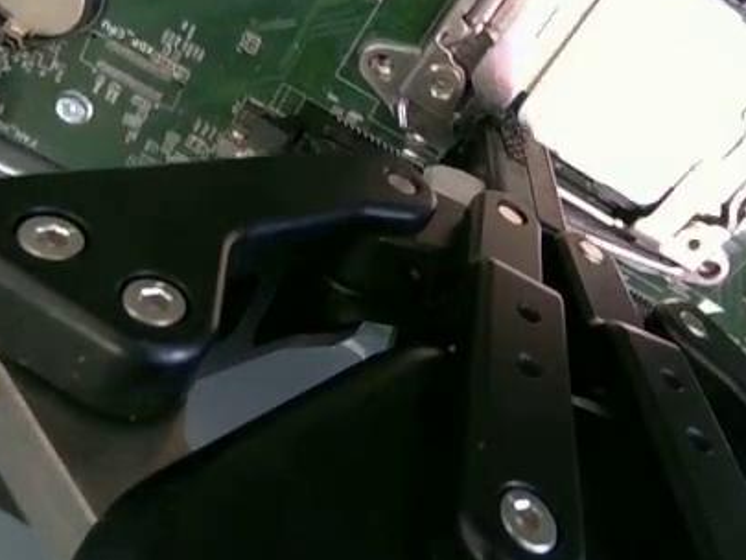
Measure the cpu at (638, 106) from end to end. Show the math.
True span ≈ 4.4 cm
Opposite edges: (585, 174), (721, 0)
Span in pixels = sqrt((721 - 585)^2 + (174 - 0)^2) = 221 px
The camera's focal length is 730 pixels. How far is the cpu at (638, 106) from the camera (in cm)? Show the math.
Distance from the camera = focal length * true span / span in pixels = 730 * 4.4 / 221 = 14.5 cm
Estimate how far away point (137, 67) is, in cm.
15.9
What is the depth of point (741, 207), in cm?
16.9
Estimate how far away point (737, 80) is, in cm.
15.0
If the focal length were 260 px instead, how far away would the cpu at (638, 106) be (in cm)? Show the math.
Distance from the camera = focal length * true span / span in pixels = 260 * 4.4 / 221 = 5.2 cm
